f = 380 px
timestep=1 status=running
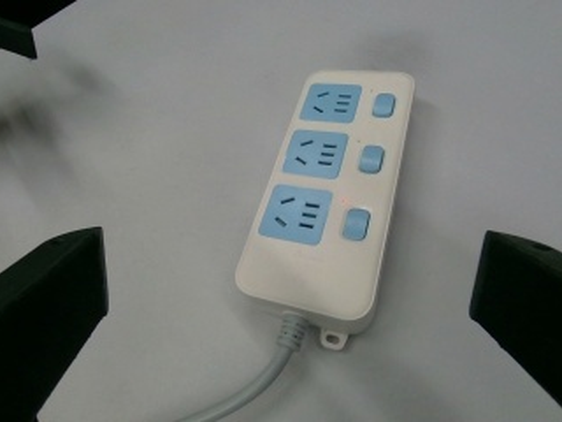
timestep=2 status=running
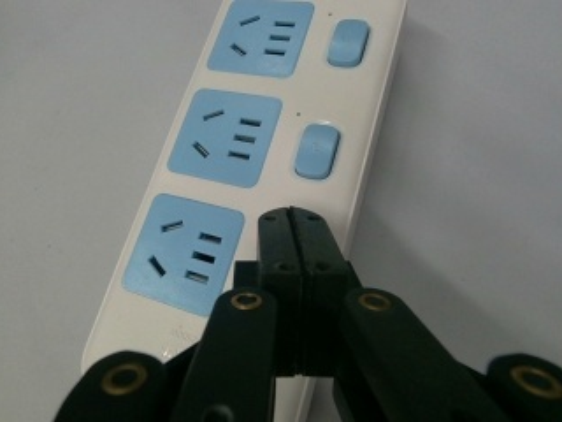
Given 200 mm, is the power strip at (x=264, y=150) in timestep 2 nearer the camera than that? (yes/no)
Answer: yes
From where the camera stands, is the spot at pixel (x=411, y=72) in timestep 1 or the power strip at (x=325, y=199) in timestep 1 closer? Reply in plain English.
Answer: The power strip at (x=325, y=199) in timestep 1, by the look of it.
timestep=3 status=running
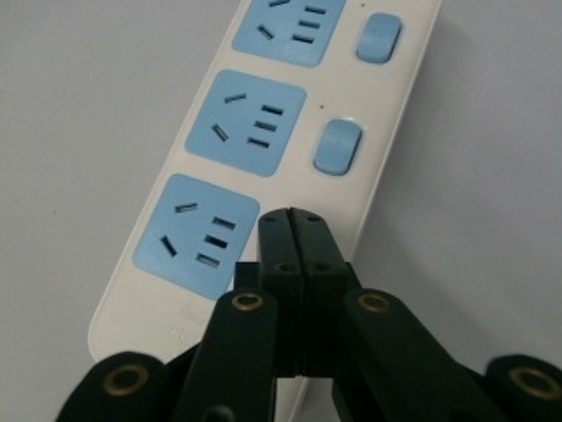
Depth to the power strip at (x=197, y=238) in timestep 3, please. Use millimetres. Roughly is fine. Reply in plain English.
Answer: Close to 121 mm.
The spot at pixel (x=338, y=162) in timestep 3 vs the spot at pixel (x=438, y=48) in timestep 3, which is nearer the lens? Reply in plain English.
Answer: Looks like the spot at pixel (x=338, y=162) in timestep 3.
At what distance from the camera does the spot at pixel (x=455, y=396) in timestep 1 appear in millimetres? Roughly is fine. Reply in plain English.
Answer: I'd estimate 178 mm.
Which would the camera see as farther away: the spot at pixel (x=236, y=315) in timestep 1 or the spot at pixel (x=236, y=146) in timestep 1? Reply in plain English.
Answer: The spot at pixel (x=236, y=146) in timestep 1, by depth.
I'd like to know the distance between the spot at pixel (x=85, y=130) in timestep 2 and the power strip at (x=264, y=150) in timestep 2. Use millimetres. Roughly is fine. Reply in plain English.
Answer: Somewhere around 110 mm.
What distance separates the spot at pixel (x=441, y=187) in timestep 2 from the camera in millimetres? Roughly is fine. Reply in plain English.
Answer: 142 mm or so.
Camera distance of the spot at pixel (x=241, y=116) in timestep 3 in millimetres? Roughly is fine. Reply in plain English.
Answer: I'd estimate 130 mm.
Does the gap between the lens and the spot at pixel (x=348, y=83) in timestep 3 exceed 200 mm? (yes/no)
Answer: no
